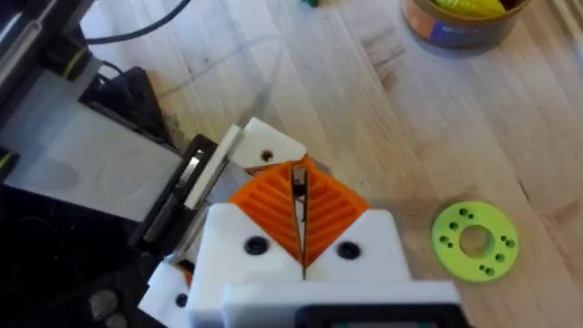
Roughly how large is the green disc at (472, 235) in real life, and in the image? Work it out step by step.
Real size ≈ 9.0 cm
Opposite edges: (456, 203), (494, 279)
Size in the image = √((494 - 456)² + (279 - 203)²) = 85 px
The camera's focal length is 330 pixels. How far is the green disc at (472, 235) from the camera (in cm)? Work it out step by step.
Depth = focal length · real size / size in the image = 330 · 9.0 / 85 = 34.9 cm
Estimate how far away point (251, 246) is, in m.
0.139
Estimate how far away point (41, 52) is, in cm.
15.7
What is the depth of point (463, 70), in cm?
41.1
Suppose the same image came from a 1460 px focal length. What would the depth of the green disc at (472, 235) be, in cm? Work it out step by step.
Depth = focal length · real size / size in the image = 1460 · 9.0 / 85 = 154.6 cm
